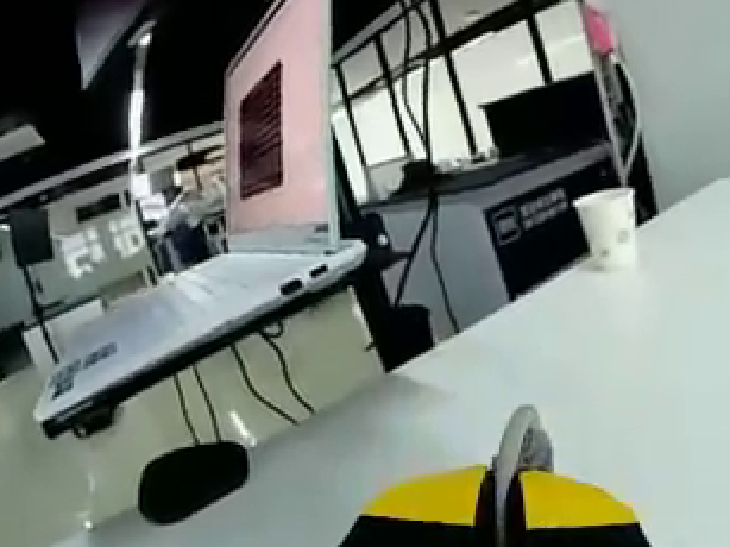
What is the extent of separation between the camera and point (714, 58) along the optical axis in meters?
1.793

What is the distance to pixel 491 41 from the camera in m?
3.649

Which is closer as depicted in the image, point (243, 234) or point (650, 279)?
point (650, 279)

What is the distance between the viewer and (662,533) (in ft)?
0.565

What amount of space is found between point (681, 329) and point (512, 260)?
1772 millimetres

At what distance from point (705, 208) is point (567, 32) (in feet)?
9.834

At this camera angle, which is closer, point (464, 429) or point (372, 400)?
point (464, 429)

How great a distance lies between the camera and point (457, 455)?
305 millimetres

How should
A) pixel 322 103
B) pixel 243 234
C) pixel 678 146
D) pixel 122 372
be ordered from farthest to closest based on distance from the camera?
pixel 678 146 > pixel 243 234 > pixel 322 103 > pixel 122 372

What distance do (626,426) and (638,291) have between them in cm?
22.9

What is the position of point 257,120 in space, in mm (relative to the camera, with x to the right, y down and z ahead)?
(-121, -162, 521)

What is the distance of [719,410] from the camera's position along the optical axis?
0.753ft

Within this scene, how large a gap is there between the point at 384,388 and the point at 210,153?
211.79 inches

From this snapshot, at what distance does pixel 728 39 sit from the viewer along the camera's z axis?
1.694m

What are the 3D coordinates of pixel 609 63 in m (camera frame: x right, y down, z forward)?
(1.212, -1.086, 2.181)

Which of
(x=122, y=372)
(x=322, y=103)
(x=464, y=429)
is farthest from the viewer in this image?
(x=322, y=103)

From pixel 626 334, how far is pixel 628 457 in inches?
6.47

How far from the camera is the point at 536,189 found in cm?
213.3

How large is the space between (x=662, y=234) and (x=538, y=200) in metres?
1.611

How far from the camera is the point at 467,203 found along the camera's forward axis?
2.051 m

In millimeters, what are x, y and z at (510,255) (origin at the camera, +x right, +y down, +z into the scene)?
(611, -73, 2061)

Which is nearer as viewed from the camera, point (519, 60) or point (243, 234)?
point (243, 234)

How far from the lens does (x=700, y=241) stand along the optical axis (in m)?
0.504
